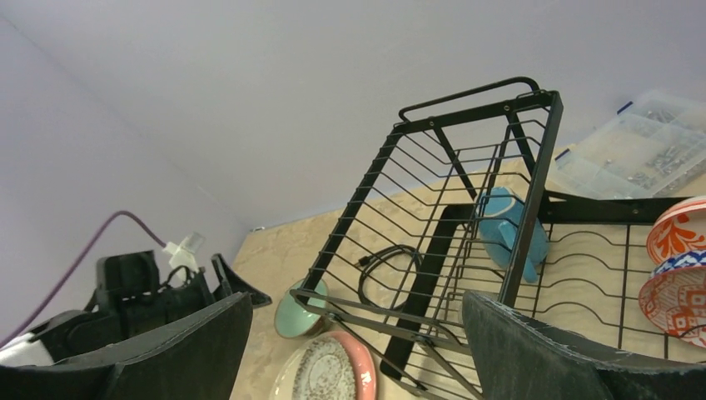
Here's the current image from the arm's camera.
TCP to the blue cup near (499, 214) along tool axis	23.1 centimetres
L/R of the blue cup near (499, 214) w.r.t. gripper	right
